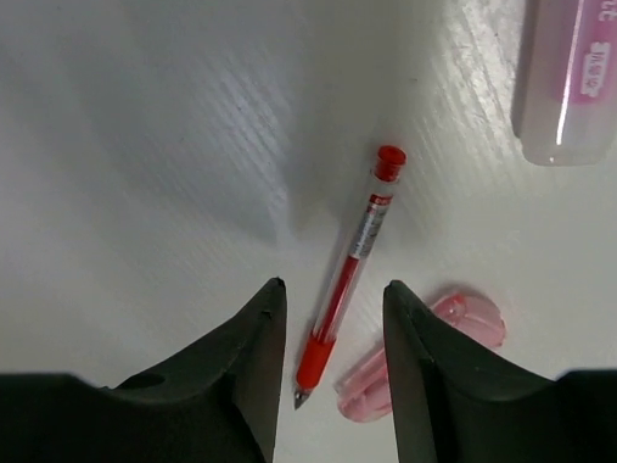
Operator: How far do I shift left or right to line up with the red pen at pixel (385, 177)? Tell me briefly.
Robot: Probably 0.6 inches right.
Operator: Approach-axis distance from fingertips to the red pen at pixel (385, 177), please. Tell me briefly.
Robot: Roughly 0.8 inches ahead of the tips.
